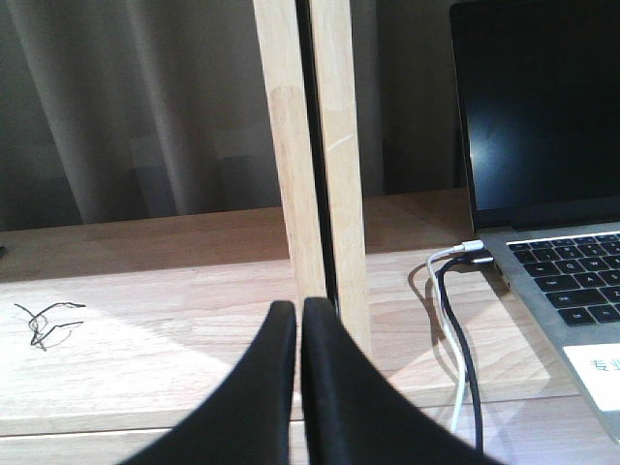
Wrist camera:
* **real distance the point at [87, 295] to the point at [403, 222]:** 32.0 centimetres
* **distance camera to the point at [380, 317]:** 37.5 centimetres
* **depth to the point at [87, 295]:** 45.0 centimetres
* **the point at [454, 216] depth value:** 51.0 centimetres
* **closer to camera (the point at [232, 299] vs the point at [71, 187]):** the point at [232, 299]
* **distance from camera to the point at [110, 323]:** 40.8 centimetres
